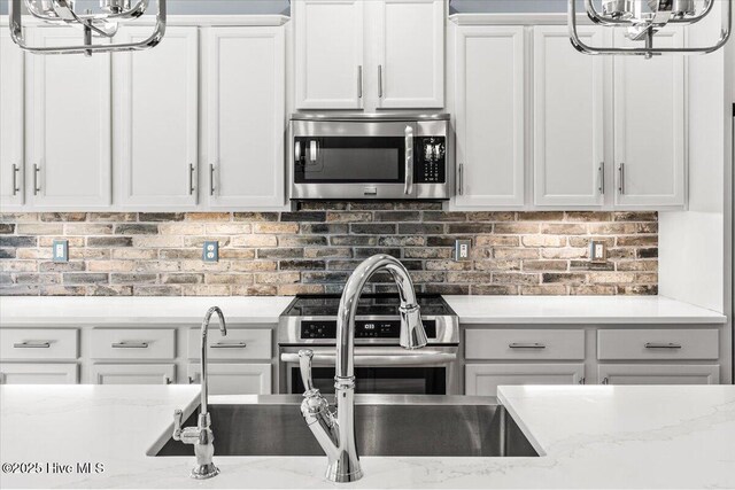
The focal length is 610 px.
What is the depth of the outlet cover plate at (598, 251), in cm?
326.0
